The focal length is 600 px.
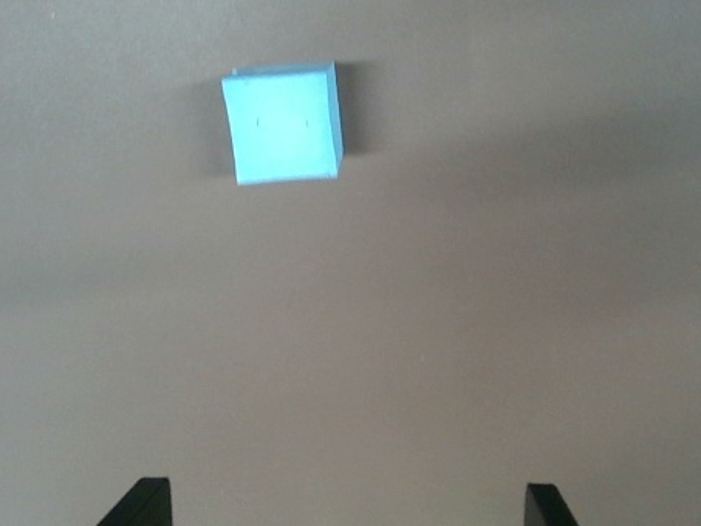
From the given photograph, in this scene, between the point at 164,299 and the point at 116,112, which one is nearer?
the point at 116,112

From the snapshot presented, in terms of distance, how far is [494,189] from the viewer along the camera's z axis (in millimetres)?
414

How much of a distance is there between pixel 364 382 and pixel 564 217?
20.2 centimetres

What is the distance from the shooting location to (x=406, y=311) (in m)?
0.456

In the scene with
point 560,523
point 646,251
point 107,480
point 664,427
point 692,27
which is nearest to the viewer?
point 560,523

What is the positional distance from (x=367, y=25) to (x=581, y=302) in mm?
252

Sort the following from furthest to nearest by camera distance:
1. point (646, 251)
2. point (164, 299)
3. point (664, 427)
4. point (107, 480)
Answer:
1. point (107, 480)
2. point (664, 427)
3. point (164, 299)
4. point (646, 251)

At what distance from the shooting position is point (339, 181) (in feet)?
1.367

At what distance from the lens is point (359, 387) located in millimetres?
486

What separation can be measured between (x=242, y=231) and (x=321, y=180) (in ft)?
0.225

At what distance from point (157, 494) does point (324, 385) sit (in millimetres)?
349

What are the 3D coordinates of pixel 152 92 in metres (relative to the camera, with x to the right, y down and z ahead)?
(-0.127, -0.109, 0.397)

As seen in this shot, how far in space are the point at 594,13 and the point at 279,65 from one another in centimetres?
19.8

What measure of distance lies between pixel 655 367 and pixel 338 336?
0.848 feet

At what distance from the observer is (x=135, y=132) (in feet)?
1.340

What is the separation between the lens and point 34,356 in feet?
1.588

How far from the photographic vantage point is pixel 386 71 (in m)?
0.386

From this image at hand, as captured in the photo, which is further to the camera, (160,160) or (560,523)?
(160,160)

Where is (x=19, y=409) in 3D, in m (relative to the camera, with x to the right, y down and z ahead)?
(-0.275, 0.122, 0.507)

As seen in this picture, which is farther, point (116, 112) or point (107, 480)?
point (107, 480)

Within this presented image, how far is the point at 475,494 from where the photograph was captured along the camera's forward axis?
0.531 m

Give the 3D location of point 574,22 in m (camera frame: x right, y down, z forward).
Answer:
(0.139, -0.149, 0.368)

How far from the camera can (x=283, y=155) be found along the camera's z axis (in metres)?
0.354
